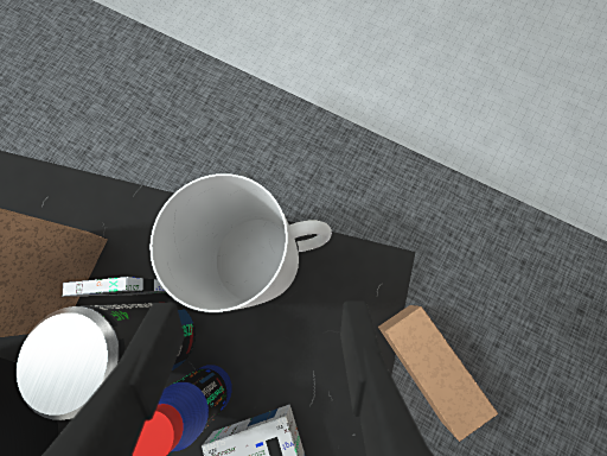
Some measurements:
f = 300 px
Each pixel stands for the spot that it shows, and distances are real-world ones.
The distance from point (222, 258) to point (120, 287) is 9.7cm.
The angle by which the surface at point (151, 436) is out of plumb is 90°.
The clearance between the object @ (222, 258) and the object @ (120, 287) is 4.2cm.
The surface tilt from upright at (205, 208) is 1°.
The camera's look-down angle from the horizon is 77°.
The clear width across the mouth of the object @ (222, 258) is 8.8cm.
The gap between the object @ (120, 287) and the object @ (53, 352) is 1.0cm.
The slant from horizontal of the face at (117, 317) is 90°.
